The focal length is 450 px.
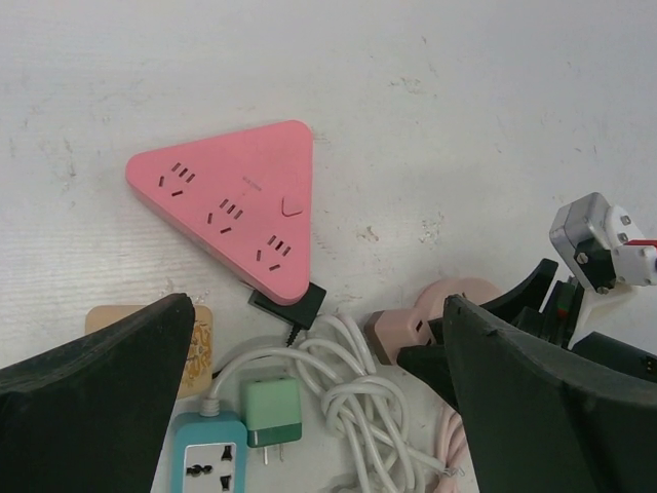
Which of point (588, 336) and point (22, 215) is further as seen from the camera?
point (22, 215)

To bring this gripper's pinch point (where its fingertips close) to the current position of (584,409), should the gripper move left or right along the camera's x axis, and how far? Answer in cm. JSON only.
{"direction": "right", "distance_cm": 4.2}

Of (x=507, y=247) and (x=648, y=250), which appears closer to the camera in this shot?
(x=648, y=250)

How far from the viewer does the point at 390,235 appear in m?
0.408

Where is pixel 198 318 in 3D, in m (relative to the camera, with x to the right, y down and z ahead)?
(-0.084, 0.047, 0.287)

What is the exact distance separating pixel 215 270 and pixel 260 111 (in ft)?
0.458

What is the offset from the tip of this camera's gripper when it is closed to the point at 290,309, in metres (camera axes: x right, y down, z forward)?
(-0.025, 0.029, 0.189)

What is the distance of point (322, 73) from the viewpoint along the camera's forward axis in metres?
0.404

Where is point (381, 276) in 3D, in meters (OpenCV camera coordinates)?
(0.048, 0.027, 0.399)

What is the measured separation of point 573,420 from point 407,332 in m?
0.272

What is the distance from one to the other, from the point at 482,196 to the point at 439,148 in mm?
68

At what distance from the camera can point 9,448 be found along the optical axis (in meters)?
0.066

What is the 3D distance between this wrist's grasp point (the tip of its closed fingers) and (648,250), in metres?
0.169

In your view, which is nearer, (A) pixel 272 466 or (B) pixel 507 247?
(A) pixel 272 466

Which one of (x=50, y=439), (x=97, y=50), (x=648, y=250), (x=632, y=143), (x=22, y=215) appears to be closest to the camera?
(x=50, y=439)

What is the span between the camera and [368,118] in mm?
416

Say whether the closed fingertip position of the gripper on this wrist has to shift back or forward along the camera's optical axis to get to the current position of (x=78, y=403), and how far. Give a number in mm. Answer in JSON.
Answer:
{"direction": "back", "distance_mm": 65}

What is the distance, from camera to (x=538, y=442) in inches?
3.09

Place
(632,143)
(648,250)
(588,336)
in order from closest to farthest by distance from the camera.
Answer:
(648,250), (588,336), (632,143)

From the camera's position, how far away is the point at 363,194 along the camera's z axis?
40.3 cm

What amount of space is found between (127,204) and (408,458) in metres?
0.283

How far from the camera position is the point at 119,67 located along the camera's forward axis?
338 millimetres

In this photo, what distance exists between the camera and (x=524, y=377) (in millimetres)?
85

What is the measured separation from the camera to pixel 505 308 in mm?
306

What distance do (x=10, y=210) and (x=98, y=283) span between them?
7.4 cm

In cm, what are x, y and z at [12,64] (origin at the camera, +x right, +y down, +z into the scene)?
(-22.1, -12.8, 31.1)

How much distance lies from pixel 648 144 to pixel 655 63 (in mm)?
125
